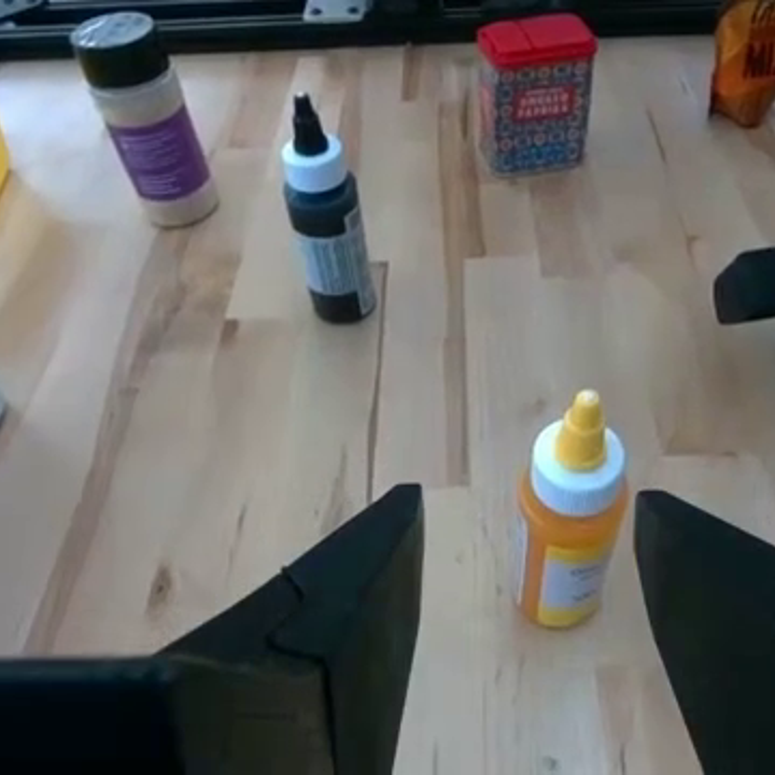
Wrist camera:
Scanning this image left to right, as in English, would you reach the red box at pixel (539, 50) before or after the centre?
after
If the small yellow bottle at pixel (573, 491) swapped spots with whatever lies at the centre of the frame, would the centre item head right or left?
right
